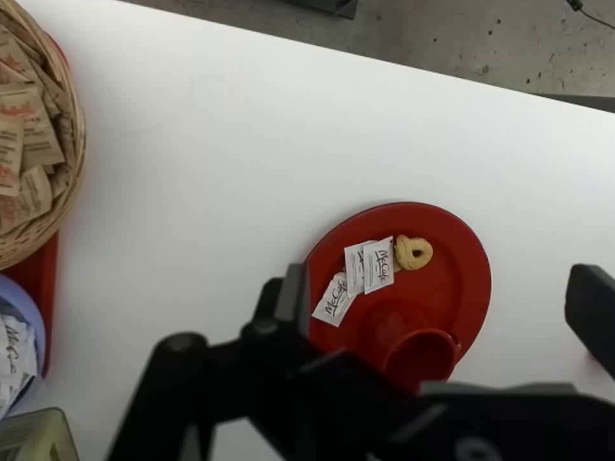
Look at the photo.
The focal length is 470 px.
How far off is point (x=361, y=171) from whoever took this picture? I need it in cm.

54.2 centimeters.

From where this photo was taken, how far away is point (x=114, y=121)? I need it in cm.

47.9 centimeters.

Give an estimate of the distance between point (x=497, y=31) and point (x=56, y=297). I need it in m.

1.559 meters.

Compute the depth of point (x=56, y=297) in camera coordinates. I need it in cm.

51.9 centimeters.

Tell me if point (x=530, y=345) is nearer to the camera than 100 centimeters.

Yes.

